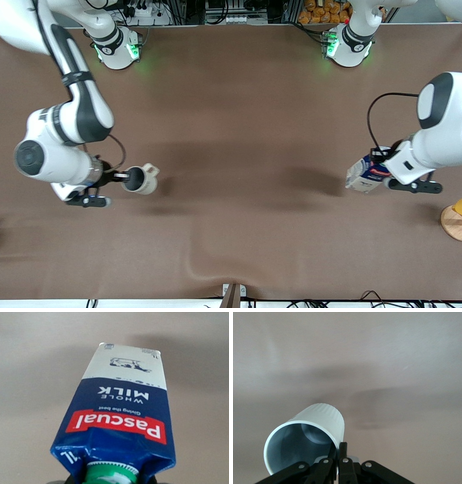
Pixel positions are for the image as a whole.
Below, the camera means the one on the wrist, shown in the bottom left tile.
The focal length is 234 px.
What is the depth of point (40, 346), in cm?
40.3
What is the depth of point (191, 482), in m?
0.501
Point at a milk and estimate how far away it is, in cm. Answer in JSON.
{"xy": [122, 408], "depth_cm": 14.7}
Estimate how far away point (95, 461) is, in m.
0.120
